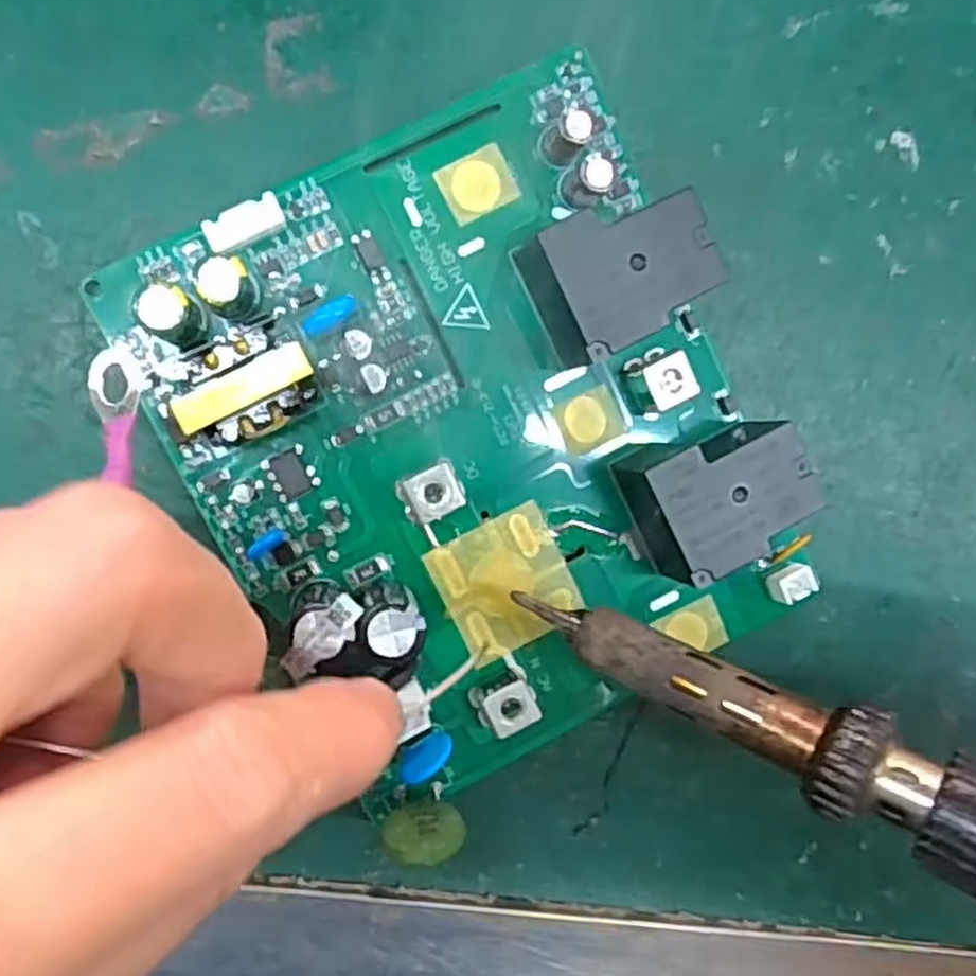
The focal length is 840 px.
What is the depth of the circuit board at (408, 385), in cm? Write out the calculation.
Endpoints: (194, 511), (719, 249)
Actual size: about 11.7 cm
Apparent size = sqrt((719 - 194)^2 + (511 - 249)^2) = 587 px
Distance from the camera = focal length * actual size / apparent size = 840 * 11.7 / 587 = 16.7 cm
